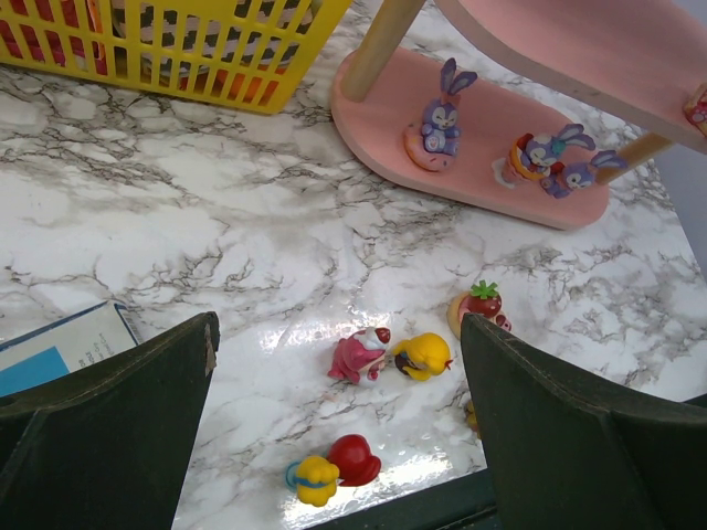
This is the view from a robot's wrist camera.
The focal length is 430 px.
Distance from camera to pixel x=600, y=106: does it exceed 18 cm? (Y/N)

Y.

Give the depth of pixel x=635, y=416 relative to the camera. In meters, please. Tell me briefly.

The z-distance from the camera to pixel x=635, y=416 is 0.06 m.

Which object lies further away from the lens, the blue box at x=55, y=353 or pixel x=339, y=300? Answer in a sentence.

Of the blue box at x=55, y=353 and pixel x=339, y=300, the one farther from the camera is pixel x=339, y=300.

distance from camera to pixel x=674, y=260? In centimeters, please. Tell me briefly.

Looking through the camera, pixel x=674, y=260 is about 64 cm away.

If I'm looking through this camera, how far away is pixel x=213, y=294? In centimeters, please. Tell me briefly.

Pixel x=213, y=294 lies at roughly 35 cm from the camera.

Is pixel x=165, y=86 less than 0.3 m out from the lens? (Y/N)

N.

